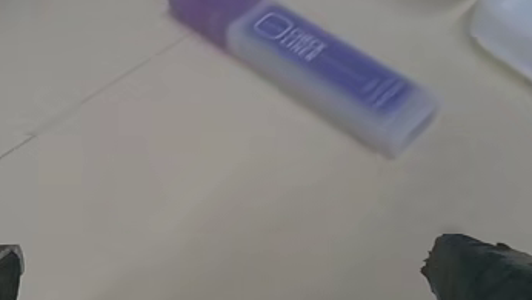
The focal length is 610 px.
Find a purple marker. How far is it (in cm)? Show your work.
Location: (303, 60)
Edge pixels: (280, 87), (317, 27)
Size in pixels = √((317 − 280)² + (87 − 27)²) = 70 px
True size ≈ 2.6 cm
Distance from the camera = focal length × true size ÷ size in pixels = 610 × 2.6 ÷ 70 = 22.7 cm
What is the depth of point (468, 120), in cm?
20.8
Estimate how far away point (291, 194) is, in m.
0.20
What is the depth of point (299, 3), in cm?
24.6
